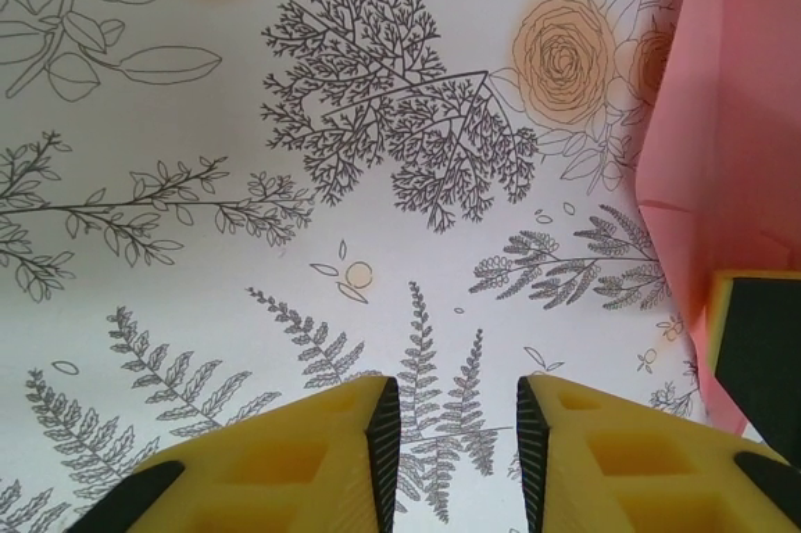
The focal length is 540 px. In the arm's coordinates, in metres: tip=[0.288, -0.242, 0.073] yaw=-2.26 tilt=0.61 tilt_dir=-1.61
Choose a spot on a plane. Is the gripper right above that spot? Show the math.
Plane: at (778, 117)
Spot straight below the gripper: (350, 311)
Offset right in the image ≈ 0.143 m
Offset up in the image ≈ 0.052 m
Image right, in the arm's axes = (cos(yaw), sin(yaw)) = (cos(-2.26), sin(-2.26)) = (-0.636, -0.772)
Image up, in the arm's axes = (-sin(yaw), cos(yaw)) = (0.772, -0.636)
Move = offset right * image right + offset up * image up = 0.143 * (-0.636, -0.772) + 0.052 * (0.772, -0.636) = (-0.051, -0.143) m
Target = tip + move = (0.288, -0.242) + (-0.051, -0.143) = (0.237, -0.385) m
Distance to move = sqrt((-0.051)^2 + (-0.143)^2) = 0.152 m
Lined up (within 0.02 m)? 0.152 >= 0.02, so no
